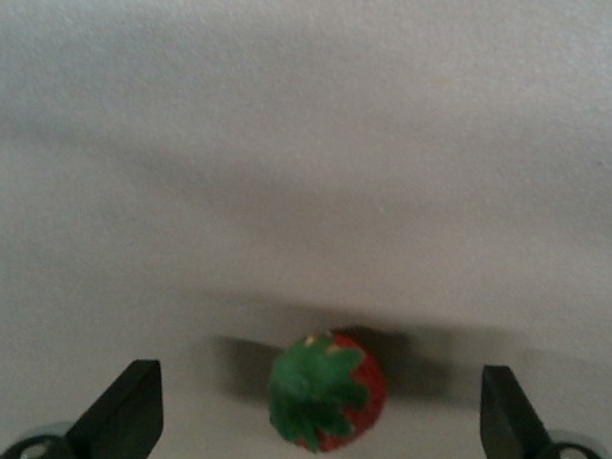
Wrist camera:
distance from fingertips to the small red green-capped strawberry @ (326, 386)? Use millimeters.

about 28 millimeters

